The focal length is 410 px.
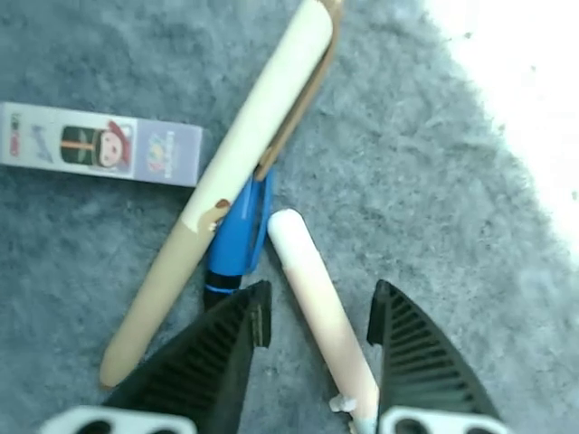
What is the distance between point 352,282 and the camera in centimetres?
13.2

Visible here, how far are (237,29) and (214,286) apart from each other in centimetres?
7.5

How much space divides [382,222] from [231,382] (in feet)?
0.215

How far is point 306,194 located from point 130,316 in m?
0.064

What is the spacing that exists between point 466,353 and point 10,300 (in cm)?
15.0

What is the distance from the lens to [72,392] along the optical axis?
13.5 cm

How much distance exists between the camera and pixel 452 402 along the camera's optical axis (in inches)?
3.17

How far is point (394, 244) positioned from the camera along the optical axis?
0.428 feet

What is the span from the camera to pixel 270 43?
0.119 metres

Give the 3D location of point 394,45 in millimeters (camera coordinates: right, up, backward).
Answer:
(28, 51, -121)

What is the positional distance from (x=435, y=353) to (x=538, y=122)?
80 millimetres

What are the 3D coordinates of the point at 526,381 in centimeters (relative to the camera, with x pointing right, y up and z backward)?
(7.8, -5.7, -14.1)

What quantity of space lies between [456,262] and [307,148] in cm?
6.1

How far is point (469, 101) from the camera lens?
12.4 cm

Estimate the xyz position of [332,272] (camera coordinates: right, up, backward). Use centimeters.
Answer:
(1.0, -1.8, -13.1)

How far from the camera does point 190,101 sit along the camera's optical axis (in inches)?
4.76

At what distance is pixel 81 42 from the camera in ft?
0.386

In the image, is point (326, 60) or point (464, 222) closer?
point (326, 60)

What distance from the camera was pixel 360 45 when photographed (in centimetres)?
12.0

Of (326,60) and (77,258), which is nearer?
(326,60)
